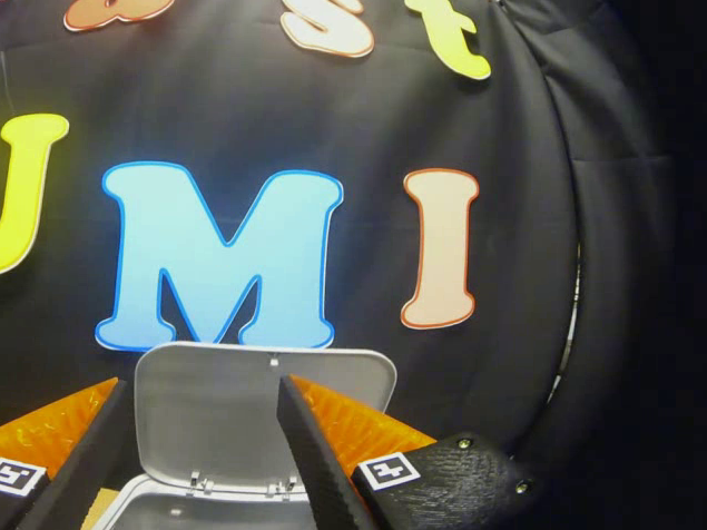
(1) What distance is there between the lid near (263, 410) and the surface at (154, 141)? Answer in millimetres. Just the number.
Solution: 397
(2) Depth estimate for the surface at (423, 106), please. Answer in millimetres. Just the number.
Solution: 573
(3) Compute the depth of the surface at (241, 159) in camera coordinates. Answer in millimetres. Just the number.
Solution: 440
(4) depth of the surface at (157, 155) relative to the lid near (263, 410), how much more
Answer in millimetres. Just the number.
Solution: 169
(5) Tell me if the surface at (431, 408) is farther away than the surface at (235, 287).
Solution: yes
(6) What's the distance to the surface at (175, 465) from the camera position? Answer in millimetres. Just the number.
Solution: 228
